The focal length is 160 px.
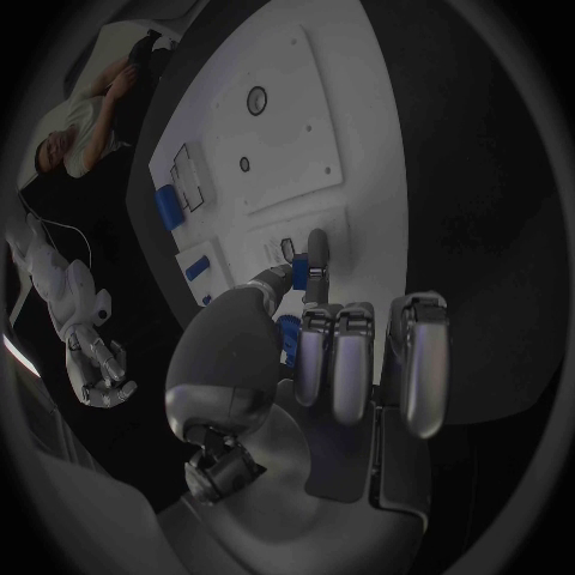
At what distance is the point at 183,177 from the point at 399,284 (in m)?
0.275

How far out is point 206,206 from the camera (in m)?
0.202

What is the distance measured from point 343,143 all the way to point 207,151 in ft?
0.517

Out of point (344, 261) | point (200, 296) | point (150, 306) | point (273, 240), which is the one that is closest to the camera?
point (344, 261)

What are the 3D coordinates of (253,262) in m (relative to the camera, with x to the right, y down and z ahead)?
(-0.046, -0.026, 0.199)

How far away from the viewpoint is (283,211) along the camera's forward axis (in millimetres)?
155

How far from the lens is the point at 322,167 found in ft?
0.368

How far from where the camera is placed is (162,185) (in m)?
0.225

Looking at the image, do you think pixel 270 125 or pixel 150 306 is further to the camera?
pixel 150 306

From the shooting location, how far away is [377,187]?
10.7 cm

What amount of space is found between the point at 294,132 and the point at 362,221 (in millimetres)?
81

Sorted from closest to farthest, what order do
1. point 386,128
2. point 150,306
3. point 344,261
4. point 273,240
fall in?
1. point 386,128
2. point 344,261
3. point 273,240
4. point 150,306

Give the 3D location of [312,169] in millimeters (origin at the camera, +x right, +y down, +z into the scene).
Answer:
(17, -76, 117)

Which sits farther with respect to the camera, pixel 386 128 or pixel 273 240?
pixel 273 240

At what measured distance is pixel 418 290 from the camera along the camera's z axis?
0.125 meters

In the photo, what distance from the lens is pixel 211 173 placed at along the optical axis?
171mm

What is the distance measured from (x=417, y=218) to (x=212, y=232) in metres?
0.248

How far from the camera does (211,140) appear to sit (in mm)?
148

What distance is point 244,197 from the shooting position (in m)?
0.158

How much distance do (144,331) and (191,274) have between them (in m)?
1.375

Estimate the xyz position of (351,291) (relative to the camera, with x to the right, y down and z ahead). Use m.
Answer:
(0.064, 0.002, 0.163)

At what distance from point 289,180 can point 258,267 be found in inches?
3.76

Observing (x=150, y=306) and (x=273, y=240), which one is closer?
(x=273, y=240)
